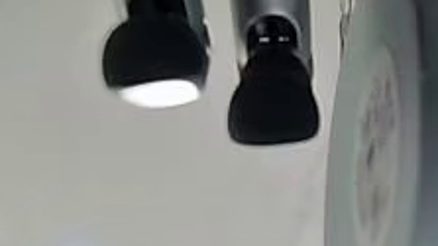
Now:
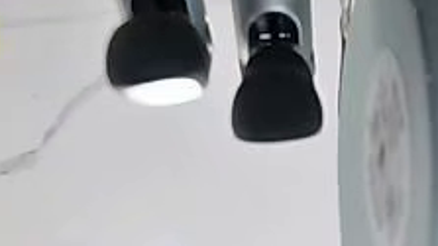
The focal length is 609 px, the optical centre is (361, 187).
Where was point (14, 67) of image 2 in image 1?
out of view
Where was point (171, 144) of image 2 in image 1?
[59, 90]
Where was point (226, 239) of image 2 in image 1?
[121, 200]
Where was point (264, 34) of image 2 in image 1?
on the gripper
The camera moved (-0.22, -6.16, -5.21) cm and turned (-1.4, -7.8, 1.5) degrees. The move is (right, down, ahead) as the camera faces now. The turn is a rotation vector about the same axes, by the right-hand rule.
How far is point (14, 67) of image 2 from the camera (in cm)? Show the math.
Same point in image 1: out of view, so can't triangulate
Depth ≈ 68.5 cm
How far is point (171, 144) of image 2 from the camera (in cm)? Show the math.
Same point in image 1: (59, 90)
Lens distortion: small
Corrected for the turn = (59, 90) rotated by (1.4, 7.8, -1.5) degrees = (153, 87)
Disparity in y = 87 - 144 = -57 px
Pixels from centre = 87 - 187 = -100 px
Depth = (focal length · move down - pixels from centre · move ahead) / disparity = (609 · (-6.16) - (-100) · (-5.21)) / (-57) = (-3751.44 - 521) / (-57) = -4272.44 / (-57) = 75.0 cm
